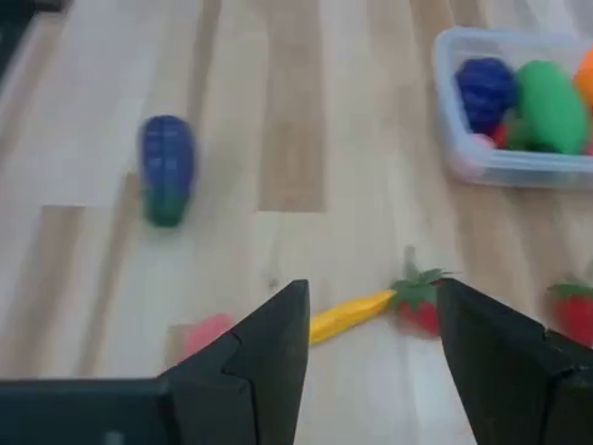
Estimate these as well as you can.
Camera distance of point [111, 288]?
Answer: It's about 23.9 cm away.
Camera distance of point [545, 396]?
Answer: It's about 5.6 cm away.
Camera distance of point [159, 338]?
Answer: It's about 22.6 cm away.
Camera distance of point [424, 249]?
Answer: It's about 25.7 cm away.
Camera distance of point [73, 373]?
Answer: It's about 21.7 cm away.
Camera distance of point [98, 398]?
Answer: It's about 3.7 cm away.
